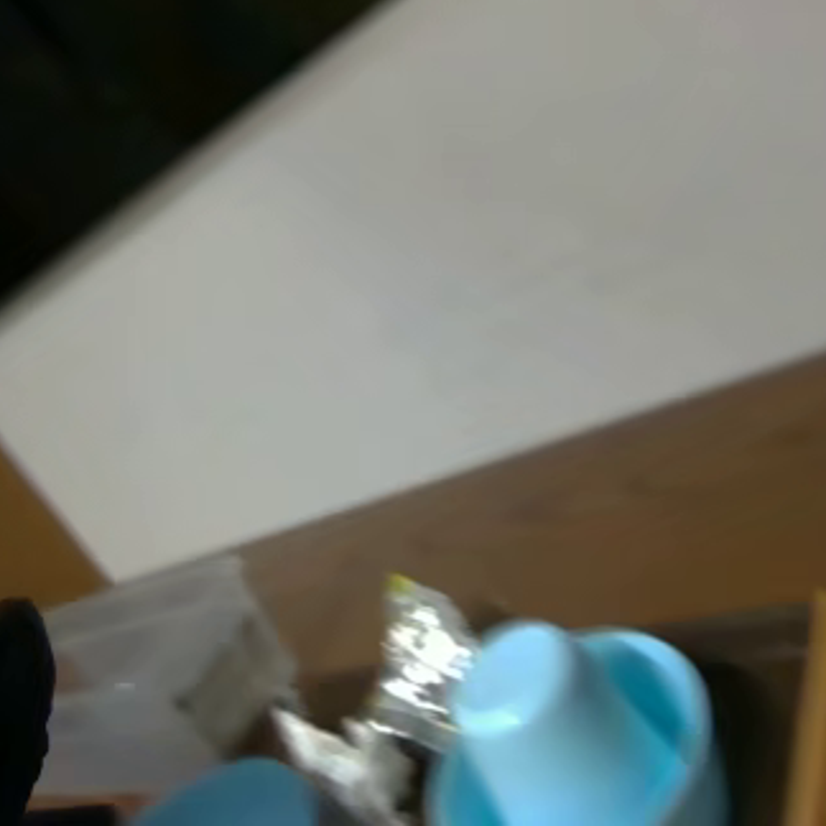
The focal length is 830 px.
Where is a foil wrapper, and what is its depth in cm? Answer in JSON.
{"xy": [432, 646], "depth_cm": 46.8}
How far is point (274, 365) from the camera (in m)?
0.818
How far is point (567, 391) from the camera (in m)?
0.695
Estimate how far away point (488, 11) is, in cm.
58.2
